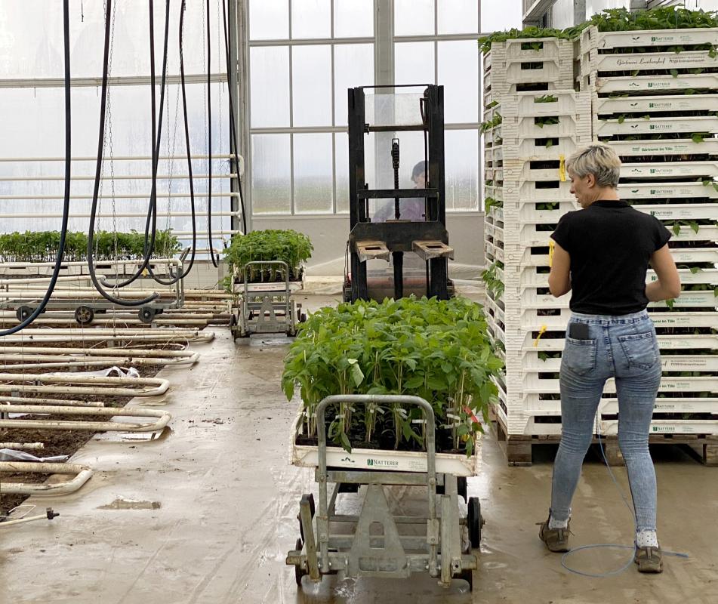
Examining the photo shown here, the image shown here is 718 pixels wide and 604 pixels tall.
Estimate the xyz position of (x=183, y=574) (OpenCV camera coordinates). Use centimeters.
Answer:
(-73, 114, 397)

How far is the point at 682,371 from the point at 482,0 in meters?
12.9

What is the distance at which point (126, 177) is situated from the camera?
15.0 metres

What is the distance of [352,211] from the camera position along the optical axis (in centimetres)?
760

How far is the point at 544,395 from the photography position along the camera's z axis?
5.40m

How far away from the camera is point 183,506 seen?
487 cm

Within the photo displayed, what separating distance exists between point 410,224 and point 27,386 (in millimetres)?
3054

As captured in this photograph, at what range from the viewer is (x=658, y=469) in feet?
17.5

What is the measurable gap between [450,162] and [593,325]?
43.5 ft

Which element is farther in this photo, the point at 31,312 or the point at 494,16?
the point at 494,16

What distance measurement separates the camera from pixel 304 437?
3.60 metres

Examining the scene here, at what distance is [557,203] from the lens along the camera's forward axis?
17.6 ft

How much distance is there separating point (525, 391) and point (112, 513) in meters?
2.31

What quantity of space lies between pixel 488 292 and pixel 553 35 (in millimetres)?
1674

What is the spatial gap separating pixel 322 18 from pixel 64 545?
14.1m

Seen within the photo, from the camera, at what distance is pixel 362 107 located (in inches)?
287

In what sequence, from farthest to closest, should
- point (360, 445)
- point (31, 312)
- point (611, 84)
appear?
point (31, 312), point (611, 84), point (360, 445)

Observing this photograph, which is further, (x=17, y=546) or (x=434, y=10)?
(x=434, y=10)

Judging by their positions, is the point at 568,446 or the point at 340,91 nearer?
the point at 568,446

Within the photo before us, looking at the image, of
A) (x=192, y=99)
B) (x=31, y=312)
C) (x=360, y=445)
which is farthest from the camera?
(x=192, y=99)

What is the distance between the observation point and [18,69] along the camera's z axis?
16031 millimetres

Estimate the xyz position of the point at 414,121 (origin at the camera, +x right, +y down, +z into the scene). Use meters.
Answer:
(0.68, -2.19, 11.51)

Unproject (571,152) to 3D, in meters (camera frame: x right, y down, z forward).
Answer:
(1.18, -0.83, 5.27)
